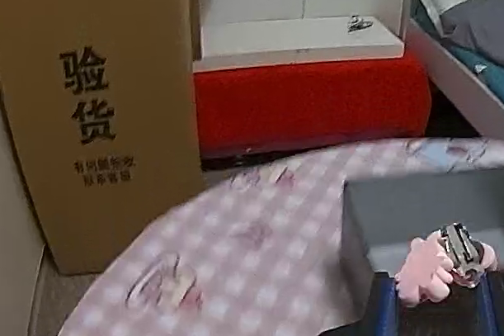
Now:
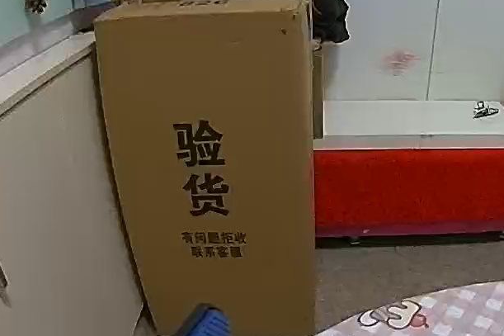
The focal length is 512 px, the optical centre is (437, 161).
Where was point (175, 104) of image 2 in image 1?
[59, 33]
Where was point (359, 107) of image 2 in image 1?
[236, 29]
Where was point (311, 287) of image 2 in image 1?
hidden
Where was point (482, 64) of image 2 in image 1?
out of view
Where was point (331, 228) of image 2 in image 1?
[215, 148]
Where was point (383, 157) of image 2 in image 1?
[261, 73]
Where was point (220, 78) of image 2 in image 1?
[101, 3]
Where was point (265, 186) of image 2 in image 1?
[148, 106]
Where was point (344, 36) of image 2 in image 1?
out of view
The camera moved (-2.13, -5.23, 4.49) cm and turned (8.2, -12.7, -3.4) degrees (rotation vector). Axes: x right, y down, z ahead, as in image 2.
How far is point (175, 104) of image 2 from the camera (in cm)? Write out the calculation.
In image 1: (59, 33)
Lens distortion: too large to triangulate
Estimated depth ≈ 89.5 cm
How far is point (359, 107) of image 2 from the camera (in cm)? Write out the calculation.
In image 1: (236, 29)
Lens distortion: too large to triangulate
Estimated depth ≈ 163.0 cm
